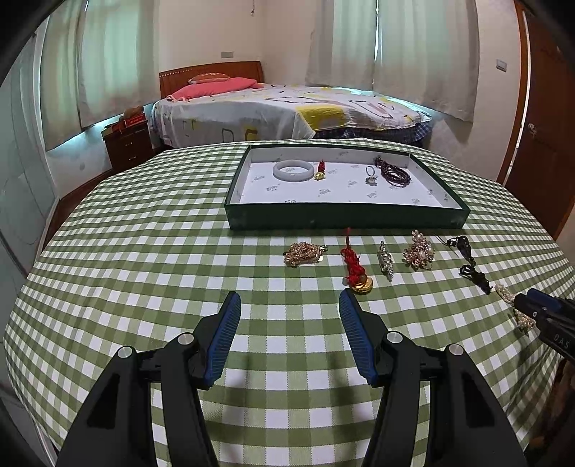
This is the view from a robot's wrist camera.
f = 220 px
Roughly how far is the bed near <288, 115> from the surface at <328, 320> in the actual scene? Report lengths in millimeters. No need to be exact.
Approximately 626 millimetres.
Roughly how far is the green checked cloth near <144, 259> from the small red charm near <321, 169> in the actual scene? Report lengths in millimeters. No need to be exact.
Approximately 297 millimetres.
Roughly how far is the surface at <260, 402> from the nightstand near <126, 140> in the actual scene? Report lengths in millimeters. No need to be exact.
Approximately 2237 millimetres.
Roughly how far is the crystal brooch near <385, 259> from the green tray near <345, 218> in the actual scene? Report lengths in millimeters. No need to be exact.
Approximately 66 millimetres.
